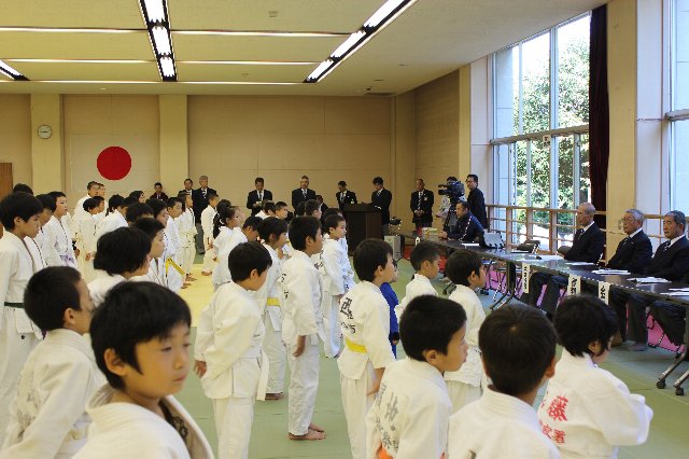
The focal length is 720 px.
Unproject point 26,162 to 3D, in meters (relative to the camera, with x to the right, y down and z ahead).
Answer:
(-7.76, -1.64, 17.45)

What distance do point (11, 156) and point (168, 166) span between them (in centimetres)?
375

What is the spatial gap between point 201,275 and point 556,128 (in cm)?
648

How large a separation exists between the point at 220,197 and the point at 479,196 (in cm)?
811

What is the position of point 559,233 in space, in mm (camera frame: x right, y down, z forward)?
(3418, 60, 11391)

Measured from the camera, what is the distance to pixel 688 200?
8.99 m

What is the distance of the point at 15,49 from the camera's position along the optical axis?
36.8 ft

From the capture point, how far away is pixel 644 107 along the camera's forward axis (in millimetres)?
8922

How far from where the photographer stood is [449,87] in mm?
15703

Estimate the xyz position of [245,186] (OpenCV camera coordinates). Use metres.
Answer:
(-2.52, -1.09, 18.28)

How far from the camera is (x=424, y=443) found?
2334 mm

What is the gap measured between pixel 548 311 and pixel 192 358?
3.94 m

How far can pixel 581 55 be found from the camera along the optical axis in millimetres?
10789

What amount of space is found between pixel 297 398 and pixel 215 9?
5.79 meters

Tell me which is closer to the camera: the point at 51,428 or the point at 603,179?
the point at 51,428

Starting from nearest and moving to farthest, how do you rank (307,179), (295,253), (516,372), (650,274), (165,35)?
(516,372), (295,253), (650,274), (165,35), (307,179)

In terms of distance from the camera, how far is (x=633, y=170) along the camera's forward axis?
8992mm

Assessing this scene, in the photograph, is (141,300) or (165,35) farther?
(165,35)

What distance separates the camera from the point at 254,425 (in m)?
4.96

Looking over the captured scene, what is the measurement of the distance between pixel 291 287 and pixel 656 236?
18.9 feet

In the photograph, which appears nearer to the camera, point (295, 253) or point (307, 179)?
point (295, 253)

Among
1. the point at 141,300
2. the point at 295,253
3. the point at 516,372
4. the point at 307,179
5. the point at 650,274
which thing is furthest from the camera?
the point at 307,179

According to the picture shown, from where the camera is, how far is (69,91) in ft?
54.6
